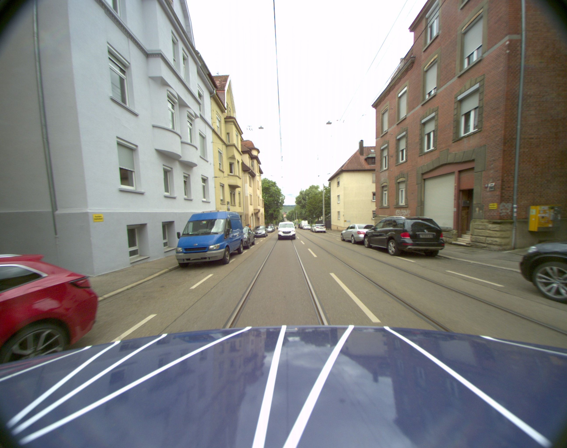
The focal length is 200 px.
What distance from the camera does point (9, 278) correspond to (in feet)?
7.08

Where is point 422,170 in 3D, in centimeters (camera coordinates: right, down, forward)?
(886, -358, 1274)

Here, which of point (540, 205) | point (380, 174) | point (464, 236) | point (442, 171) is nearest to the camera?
point (540, 205)

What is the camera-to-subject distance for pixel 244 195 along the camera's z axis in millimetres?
33232

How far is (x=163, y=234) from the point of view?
34.9 ft

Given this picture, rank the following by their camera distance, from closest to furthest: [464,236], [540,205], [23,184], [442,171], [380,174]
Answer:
[23,184]
[540,205]
[464,236]
[442,171]
[380,174]

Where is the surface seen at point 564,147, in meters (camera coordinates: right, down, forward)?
(11.19, -3.13, 7.96)

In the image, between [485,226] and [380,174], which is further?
[380,174]

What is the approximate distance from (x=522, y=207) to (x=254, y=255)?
12016mm

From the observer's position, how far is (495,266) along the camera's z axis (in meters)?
6.82

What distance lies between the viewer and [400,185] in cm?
1557

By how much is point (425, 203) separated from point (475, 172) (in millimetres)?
3587

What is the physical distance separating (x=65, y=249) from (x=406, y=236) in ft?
38.9

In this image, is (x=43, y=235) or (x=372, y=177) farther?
(x=372, y=177)

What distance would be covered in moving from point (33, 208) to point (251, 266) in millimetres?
6941

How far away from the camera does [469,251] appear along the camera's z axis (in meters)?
9.26

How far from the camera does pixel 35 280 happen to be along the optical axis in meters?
2.37

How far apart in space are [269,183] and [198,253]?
5958 centimetres

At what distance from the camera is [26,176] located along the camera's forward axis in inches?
234

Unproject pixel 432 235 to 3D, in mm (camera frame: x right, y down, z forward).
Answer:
(5884, 378, 7917)

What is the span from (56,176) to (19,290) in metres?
5.93

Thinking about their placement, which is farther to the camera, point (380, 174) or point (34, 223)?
point (380, 174)

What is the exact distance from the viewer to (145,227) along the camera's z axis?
852cm
